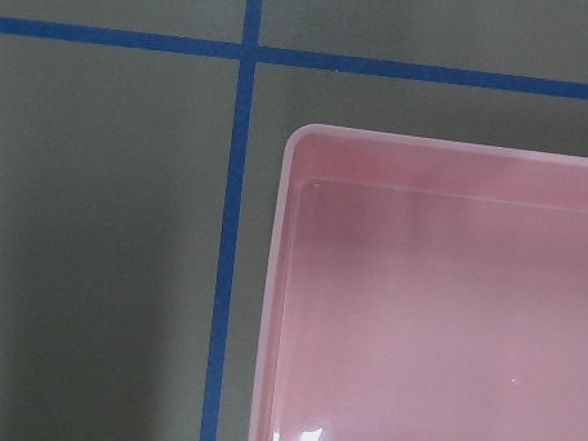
Question: Find the distance between the pink tub located at 467,365 and the camera.
Answer: Estimated at 371 mm.

Question: Depth reading at point 490,289?
Answer: Roughly 374 mm.

Question: What distance separates point 79,215 from the camera?
Answer: Around 371 mm.

Question: Estimate the distance from the camera to point 332,440.
Answer: About 365 mm.

Question: Point 125,106 — depth?
Answer: Estimated at 376 mm.

Question: distance from camera to point 476,195?
Answer: About 374 mm.

Question: What's the 3D distance point 476,195 to point 525,213?
Answer: They're about 34 mm apart.

Question: Point 525,213 — depth?
Answer: That's 377 mm.

